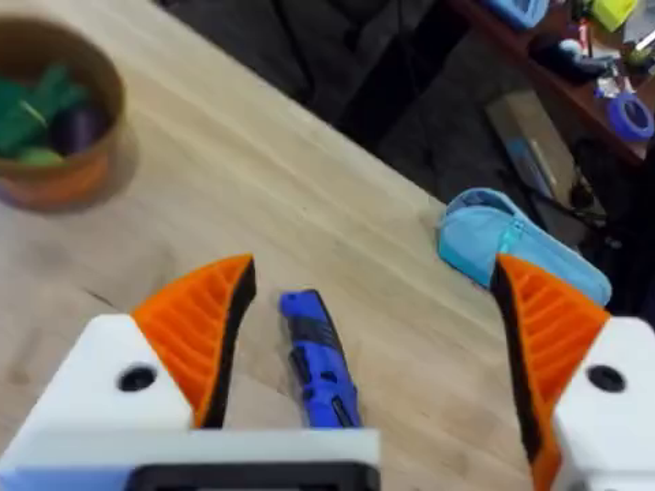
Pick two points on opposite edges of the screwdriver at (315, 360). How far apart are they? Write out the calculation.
True size ~ 5.3 cm
Edge pixels: (292, 367), (343, 353)
Size in the image = sqrt((343 - 292)**2 + (367 - 353)**2) = 53 px
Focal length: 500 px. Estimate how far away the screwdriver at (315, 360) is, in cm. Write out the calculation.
Depth = focal length * true size / size in the image = 500 * 5.3 / 53 = 50.0 cm
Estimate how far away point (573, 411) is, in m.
0.110
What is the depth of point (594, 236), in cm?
193.7
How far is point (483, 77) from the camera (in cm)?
206.4
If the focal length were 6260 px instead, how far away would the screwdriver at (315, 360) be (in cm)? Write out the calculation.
Depth = focal length * true size / size in the image = 6260 * 5.3 / 53 = 626.0 cm
